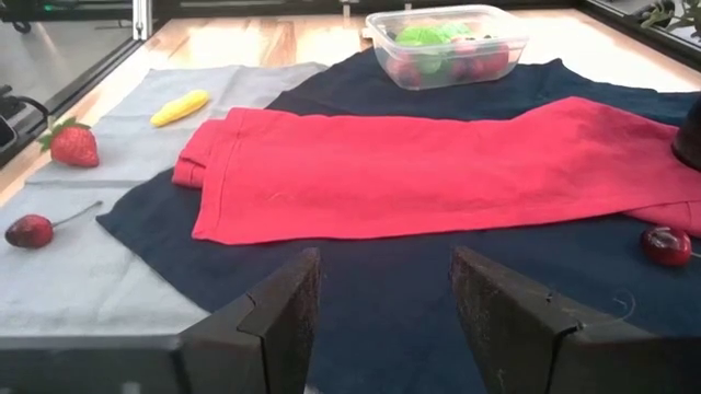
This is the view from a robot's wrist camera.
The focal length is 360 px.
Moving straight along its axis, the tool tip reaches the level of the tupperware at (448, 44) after 0.292 m.
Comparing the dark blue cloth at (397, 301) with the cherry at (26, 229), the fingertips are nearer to the dark blue cloth.
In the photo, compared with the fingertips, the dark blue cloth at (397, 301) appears lower.
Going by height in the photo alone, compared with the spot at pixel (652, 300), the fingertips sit higher.
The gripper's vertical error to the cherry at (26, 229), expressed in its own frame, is 0.039 m down.
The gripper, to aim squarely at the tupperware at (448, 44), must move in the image up.
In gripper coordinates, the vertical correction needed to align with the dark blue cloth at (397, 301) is 0.062 m down.
